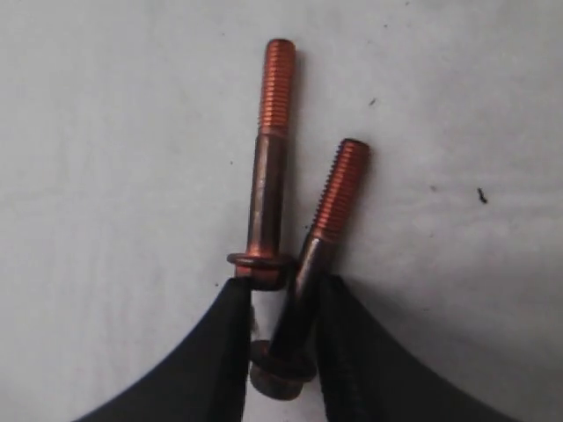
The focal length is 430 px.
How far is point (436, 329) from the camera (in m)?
0.11
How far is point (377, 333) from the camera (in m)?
0.09
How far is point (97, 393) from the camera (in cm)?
14.9
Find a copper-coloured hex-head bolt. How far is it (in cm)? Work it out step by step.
Pixel: (280, 369)
Opposite edges: (274, 397), (331, 169)
Size in pixels = √((331 − 274)² + (397 − 169)²) = 235 px
True size ≈ 6.1 cm
Depth = focal length × true size / size in pixels = 430 × 6.1 / 235 = 11.2 cm
